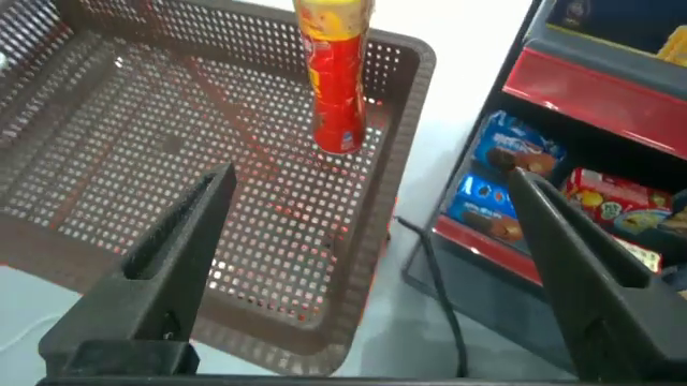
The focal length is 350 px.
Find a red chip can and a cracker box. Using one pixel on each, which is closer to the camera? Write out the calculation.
Red chip can: pixel (333, 19), depth ≈ 23.7 cm
Cracker box: pixel (513, 146), depth ≈ 65.0 cm
Compare the depths: 23.7 < 65.0
Closer: red chip can
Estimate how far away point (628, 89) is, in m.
0.288
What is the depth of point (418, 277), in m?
1.069
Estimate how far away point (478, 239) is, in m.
0.682
